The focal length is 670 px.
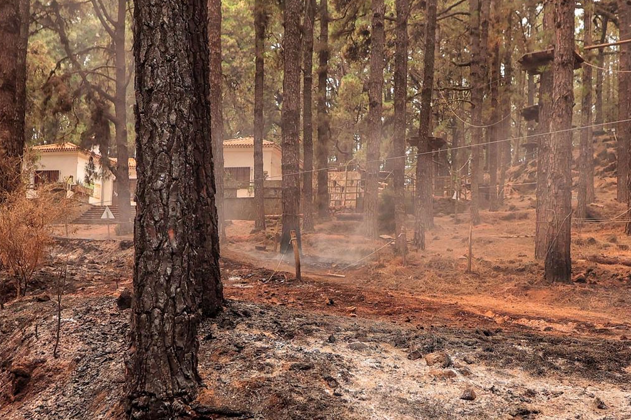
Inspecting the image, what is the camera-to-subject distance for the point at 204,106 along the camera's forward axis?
17.8 ft

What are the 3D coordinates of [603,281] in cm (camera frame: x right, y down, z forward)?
(514, 131, 1195)

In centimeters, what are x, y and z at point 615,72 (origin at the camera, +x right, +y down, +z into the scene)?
(594, -267, 1379)

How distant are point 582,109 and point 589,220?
14386mm

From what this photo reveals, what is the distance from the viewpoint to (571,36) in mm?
12719

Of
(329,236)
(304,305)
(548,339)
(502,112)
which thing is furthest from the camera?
(502,112)

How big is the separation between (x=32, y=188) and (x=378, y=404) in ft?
27.6

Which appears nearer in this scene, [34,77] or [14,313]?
[14,313]

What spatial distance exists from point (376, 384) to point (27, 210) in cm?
580

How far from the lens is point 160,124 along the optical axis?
16.2 feet

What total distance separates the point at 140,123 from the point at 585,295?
341 inches

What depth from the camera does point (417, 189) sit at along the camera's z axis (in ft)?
60.2

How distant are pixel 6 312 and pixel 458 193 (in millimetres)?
19537

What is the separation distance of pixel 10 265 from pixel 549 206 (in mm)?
9210

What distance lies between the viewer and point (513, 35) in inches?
821

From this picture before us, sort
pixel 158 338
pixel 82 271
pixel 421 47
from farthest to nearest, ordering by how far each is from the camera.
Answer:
pixel 421 47 > pixel 82 271 > pixel 158 338

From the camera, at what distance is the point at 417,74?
109 feet

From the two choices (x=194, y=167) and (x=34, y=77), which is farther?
(x=34, y=77)

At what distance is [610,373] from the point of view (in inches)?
224

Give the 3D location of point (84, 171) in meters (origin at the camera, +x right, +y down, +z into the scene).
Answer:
(-12.85, -2.05, 37.68)

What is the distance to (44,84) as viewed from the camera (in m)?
20.3

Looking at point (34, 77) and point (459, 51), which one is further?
point (459, 51)

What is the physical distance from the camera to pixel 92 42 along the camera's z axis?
42369 millimetres
